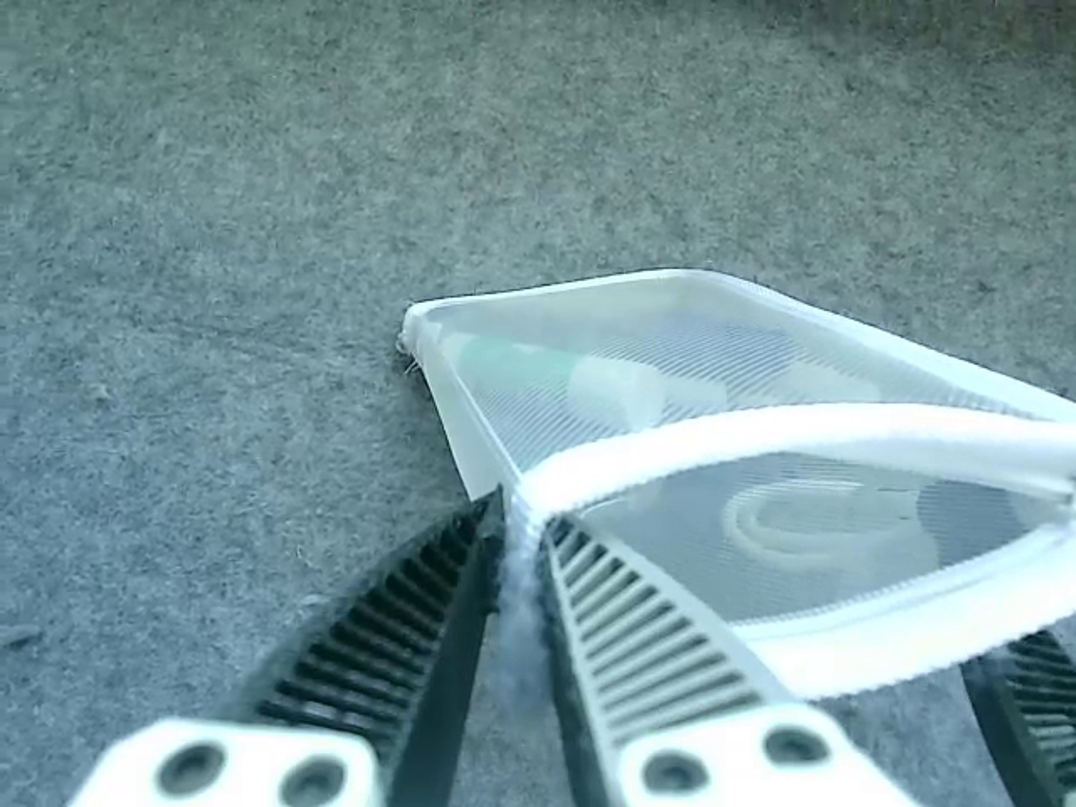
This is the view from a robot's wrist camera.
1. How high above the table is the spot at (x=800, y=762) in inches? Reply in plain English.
Its height is 8.6 inches.
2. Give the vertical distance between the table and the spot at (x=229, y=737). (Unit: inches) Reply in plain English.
It's 8.6 inches up.
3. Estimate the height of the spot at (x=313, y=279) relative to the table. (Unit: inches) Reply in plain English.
Its height is 0.0 inches.
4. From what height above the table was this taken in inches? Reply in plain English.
The camera is at 11.8 inches.
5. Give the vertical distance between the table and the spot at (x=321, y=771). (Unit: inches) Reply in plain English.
Its height is 8.7 inches.
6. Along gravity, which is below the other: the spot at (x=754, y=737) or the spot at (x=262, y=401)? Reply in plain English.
The spot at (x=262, y=401) is lower.
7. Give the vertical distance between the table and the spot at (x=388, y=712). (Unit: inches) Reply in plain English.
It's 8.2 inches up.
